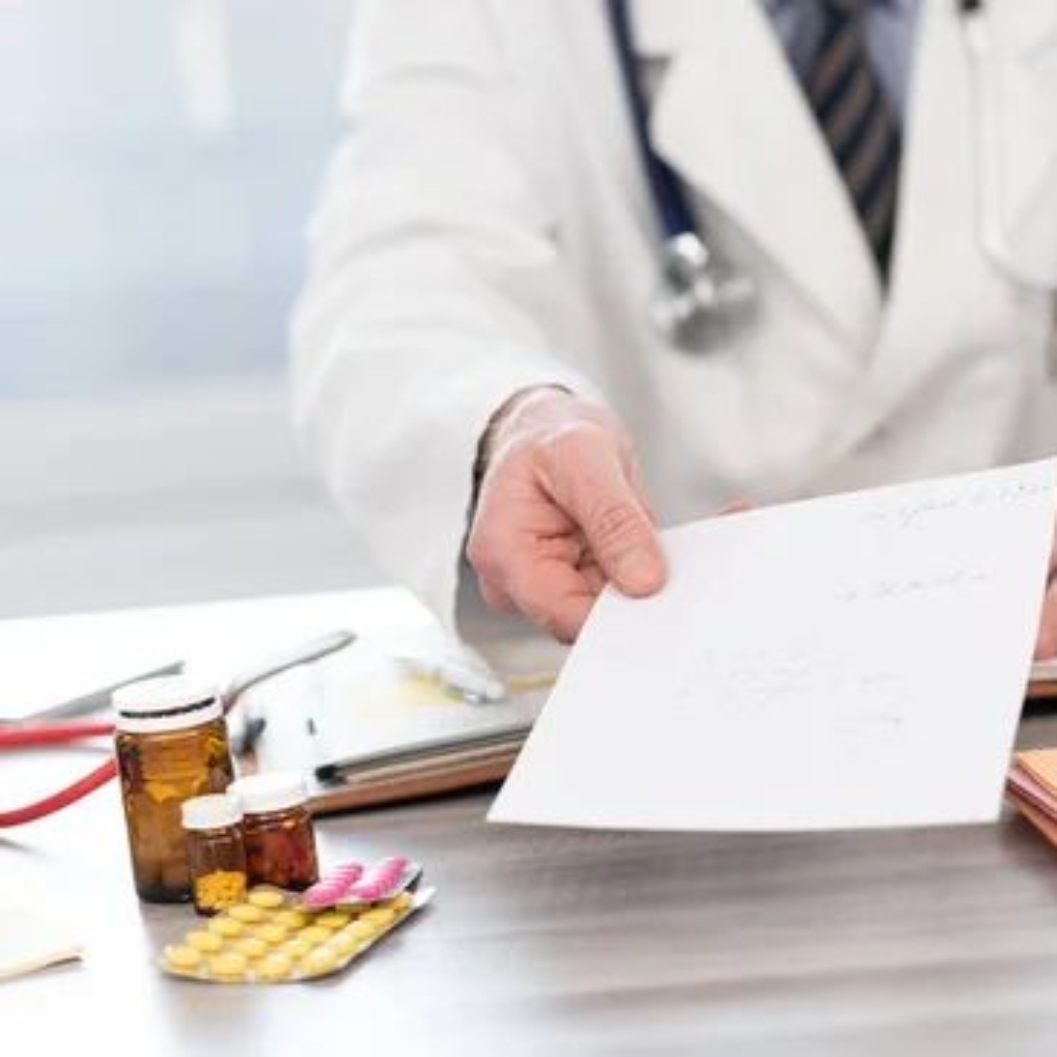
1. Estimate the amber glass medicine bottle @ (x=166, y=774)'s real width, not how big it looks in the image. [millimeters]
about 45 millimeters
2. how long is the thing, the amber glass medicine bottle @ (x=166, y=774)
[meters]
about 0.091 meters
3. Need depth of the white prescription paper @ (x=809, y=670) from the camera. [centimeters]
about 125.1 centimeters
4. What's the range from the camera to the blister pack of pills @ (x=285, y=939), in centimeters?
about 119.1 centimeters
